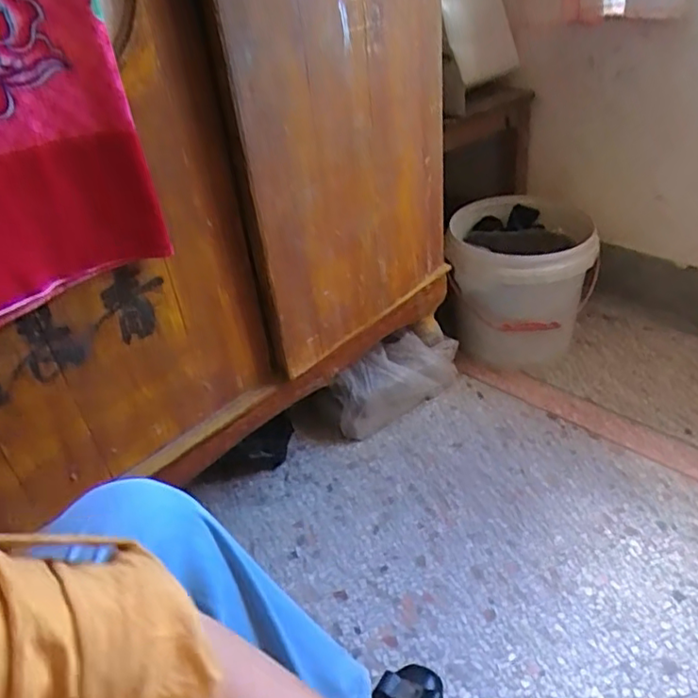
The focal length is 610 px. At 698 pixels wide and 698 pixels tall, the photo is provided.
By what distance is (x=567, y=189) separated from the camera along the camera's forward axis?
4.223ft

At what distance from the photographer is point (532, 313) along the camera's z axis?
1.103 m

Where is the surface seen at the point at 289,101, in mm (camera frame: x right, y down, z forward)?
(-65, -267, 659)

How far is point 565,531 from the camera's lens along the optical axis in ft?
2.904

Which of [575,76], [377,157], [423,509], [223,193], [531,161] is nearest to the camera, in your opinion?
[223,193]

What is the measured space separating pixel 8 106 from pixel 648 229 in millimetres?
1158

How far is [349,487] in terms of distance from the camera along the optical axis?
0.983 meters

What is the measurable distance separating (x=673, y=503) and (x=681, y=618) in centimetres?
19.3

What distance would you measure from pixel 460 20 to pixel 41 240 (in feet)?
4.019

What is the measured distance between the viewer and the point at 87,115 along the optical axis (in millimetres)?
539

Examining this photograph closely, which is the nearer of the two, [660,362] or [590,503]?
[590,503]

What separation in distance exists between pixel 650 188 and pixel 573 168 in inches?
6.10

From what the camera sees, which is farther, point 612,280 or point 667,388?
point 612,280

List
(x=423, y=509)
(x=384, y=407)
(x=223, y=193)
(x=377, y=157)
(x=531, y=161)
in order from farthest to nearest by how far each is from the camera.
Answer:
(x=531, y=161), (x=384, y=407), (x=423, y=509), (x=377, y=157), (x=223, y=193)

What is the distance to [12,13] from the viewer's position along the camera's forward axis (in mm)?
478

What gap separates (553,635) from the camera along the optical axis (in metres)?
0.761

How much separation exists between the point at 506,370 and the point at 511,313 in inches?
5.19

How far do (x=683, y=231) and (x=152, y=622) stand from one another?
48.84 inches

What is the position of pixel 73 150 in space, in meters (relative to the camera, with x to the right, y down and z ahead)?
(-0.245, -0.176, 0.542)

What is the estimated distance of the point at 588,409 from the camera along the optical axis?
1084 millimetres

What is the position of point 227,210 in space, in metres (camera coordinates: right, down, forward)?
(-0.144, -0.164, 0.724)

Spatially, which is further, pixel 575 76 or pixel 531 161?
pixel 531 161

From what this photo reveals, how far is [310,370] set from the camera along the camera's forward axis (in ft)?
2.851
